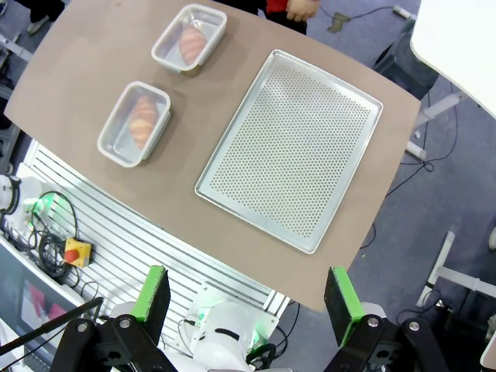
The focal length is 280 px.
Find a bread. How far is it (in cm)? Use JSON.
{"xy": [191, 40], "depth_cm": 65.9}
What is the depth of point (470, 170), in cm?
143.2
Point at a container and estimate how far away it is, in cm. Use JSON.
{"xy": [207, 19], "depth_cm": 63.9}
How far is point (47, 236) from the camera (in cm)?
77.0
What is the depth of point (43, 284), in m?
0.725
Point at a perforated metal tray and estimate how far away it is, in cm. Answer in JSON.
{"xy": [283, 163], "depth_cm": 63.2}
